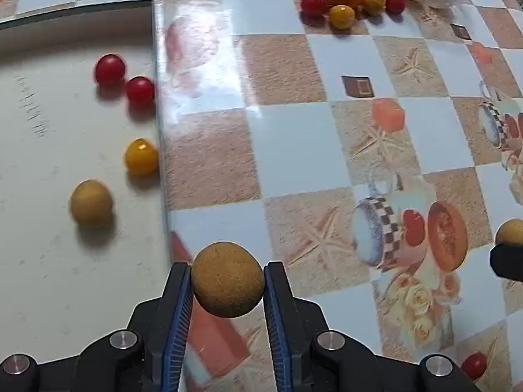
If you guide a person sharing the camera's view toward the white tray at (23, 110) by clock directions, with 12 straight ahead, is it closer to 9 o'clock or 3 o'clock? 9 o'clock
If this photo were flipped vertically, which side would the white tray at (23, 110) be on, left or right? left
